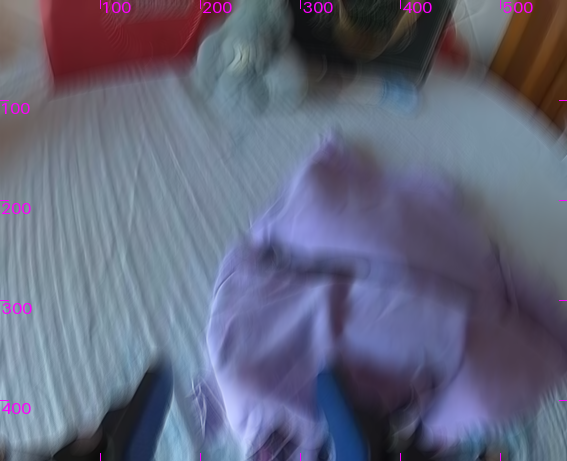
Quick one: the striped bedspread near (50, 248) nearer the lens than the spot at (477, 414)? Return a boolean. false
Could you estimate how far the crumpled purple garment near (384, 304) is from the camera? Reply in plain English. 143 mm from the camera.
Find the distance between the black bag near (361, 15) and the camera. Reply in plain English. Looks like 387 mm.
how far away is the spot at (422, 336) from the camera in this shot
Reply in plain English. I'd say 133 mm.
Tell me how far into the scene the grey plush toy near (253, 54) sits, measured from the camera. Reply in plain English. That's 319 mm.
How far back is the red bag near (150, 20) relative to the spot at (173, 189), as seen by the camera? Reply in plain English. Depth difference is 63 mm.
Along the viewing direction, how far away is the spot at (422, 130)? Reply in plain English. Roughly 400 mm from the viewpoint.
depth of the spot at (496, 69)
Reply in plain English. It's roughly 813 mm from the lens.
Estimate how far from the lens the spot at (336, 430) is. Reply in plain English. About 86 mm.
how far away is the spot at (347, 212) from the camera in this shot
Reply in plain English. I'd say 202 mm.
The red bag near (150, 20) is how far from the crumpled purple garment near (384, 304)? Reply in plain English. Just about 375 mm.
